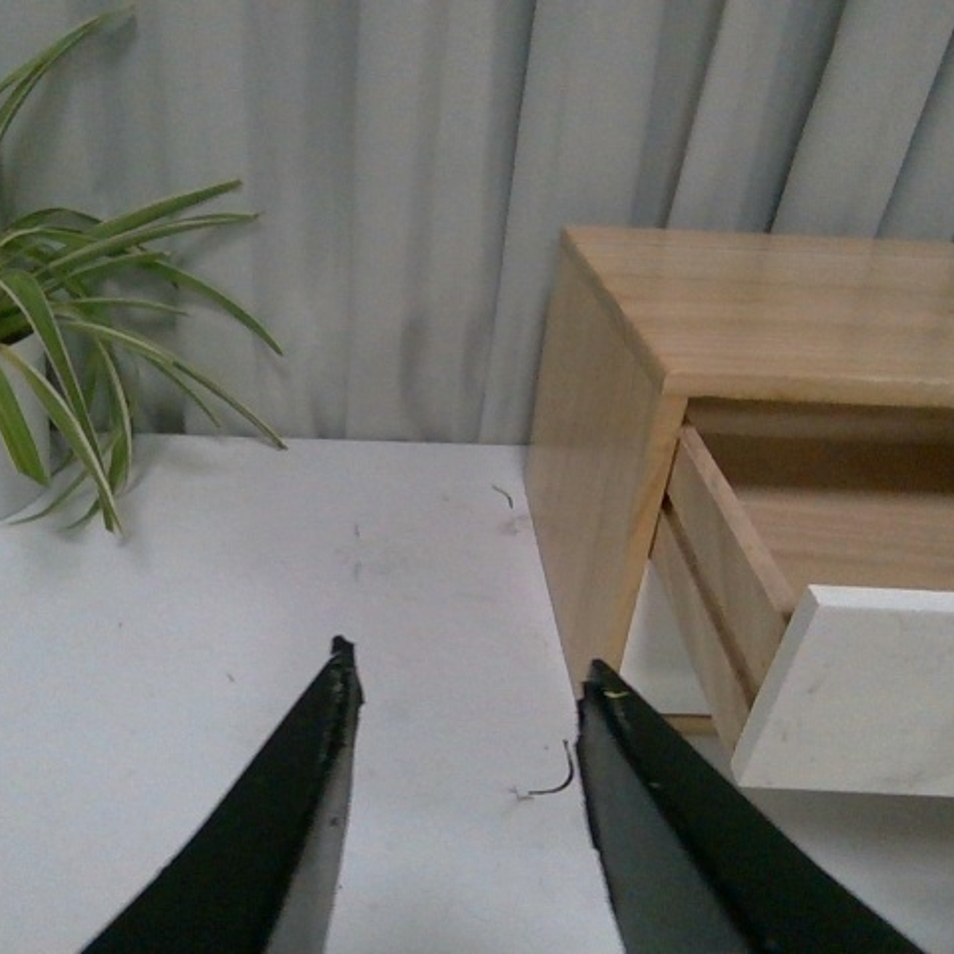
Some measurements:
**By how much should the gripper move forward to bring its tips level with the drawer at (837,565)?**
around 21.3 cm

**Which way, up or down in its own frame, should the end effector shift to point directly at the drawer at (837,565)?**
down

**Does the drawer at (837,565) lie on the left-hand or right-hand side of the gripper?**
right

